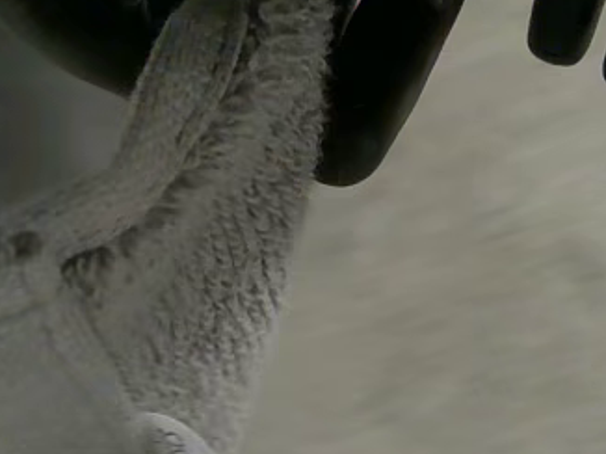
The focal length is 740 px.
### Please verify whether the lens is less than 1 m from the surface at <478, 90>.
yes

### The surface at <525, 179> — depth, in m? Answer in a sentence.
From the viewpoint of this photo, the surface at <525, 179> is 0.575 m away.

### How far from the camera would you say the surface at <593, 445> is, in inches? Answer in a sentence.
Along the camera's viewing axis, the surface at <593, 445> is 20.9 in out.

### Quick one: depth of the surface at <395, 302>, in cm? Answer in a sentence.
The estimated depth of the surface at <395, 302> from the camera is 56.1 cm.

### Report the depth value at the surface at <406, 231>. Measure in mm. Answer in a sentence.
The surface at <406, 231> has a depth from the camera of 572 mm.

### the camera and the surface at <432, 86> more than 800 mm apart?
no

